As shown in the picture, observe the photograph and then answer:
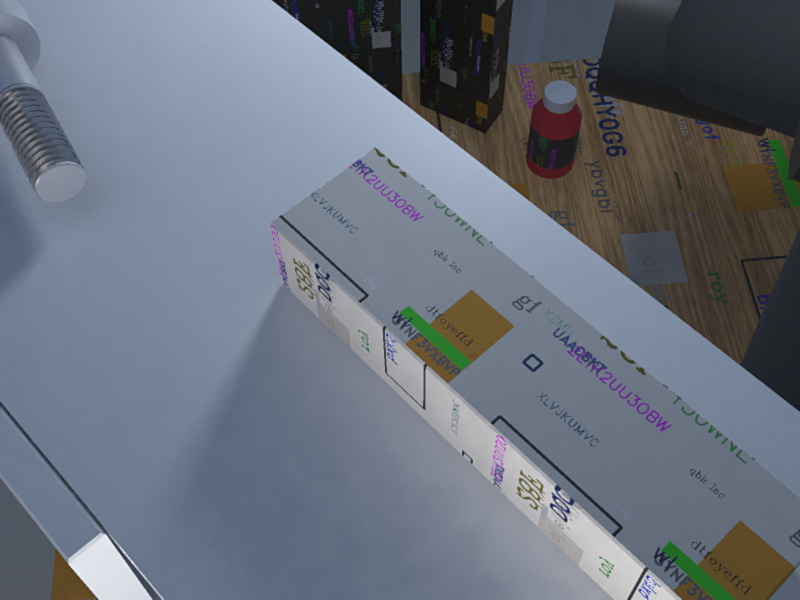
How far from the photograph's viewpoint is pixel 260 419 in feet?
1.17

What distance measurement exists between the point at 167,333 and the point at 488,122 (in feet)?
2.51

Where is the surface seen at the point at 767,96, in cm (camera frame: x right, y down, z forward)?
(18.8, -10.4, 54.2)

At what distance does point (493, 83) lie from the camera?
105.0cm

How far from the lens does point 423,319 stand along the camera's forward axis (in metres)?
0.33

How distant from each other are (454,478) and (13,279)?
0.582ft

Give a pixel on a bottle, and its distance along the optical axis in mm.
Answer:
[554, 131], 1010 mm

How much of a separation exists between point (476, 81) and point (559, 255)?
2.255 feet

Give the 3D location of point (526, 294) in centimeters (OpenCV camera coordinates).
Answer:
(4.0, -0.2, 33.6)

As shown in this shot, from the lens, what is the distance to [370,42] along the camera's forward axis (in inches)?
39.02

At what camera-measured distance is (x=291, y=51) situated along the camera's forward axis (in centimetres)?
44.7

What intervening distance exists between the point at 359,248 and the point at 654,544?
130mm

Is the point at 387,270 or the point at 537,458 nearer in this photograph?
the point at 537,458

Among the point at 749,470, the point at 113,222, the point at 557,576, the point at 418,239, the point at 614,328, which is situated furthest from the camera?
the point at 113,222

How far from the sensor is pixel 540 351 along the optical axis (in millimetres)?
325

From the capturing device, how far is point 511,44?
2264 mm

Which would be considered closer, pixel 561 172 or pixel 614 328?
pixel 614 328

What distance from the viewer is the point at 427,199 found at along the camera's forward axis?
0.36 metres
